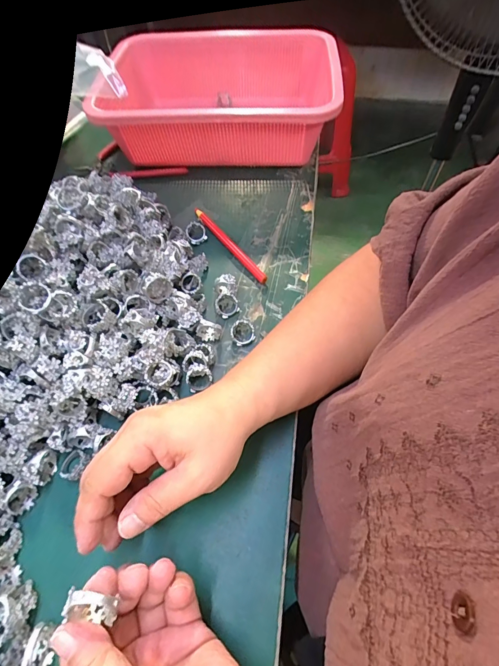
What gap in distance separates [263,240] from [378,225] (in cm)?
125.8

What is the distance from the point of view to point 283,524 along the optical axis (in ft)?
0.823

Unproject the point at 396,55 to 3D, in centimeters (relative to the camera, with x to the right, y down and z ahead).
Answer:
(67.9, -128.1, 163.3)

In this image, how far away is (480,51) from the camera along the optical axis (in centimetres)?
66.6

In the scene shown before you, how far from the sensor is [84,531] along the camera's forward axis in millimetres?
199

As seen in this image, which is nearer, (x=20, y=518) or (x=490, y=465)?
(x=490, y=465)

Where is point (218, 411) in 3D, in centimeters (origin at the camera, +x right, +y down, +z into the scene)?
(-2.0, 5.0, 22.4)

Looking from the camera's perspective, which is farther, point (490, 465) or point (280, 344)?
point (280, 344)

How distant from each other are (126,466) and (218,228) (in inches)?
11.25

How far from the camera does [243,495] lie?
262 mm

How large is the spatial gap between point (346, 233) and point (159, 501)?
4.742 ft

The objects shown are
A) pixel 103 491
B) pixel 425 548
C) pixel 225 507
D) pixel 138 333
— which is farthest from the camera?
pixel 138 333

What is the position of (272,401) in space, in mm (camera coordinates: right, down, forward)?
(16, 48, 246)

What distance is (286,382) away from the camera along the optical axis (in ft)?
0.821

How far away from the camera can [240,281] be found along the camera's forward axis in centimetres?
37.1

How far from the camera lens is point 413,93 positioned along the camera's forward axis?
73.86 inches

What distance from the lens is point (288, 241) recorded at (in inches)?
15.75

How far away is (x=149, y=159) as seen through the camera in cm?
46.0

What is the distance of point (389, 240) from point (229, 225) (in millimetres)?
200

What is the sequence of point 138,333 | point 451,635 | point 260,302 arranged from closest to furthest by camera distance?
point 451,635 < point 138,333 < point 260,302

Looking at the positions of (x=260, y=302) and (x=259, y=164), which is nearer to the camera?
(x=260, y=302)

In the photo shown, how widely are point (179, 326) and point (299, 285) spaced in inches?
5.18

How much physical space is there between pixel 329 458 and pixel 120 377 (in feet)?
0.577
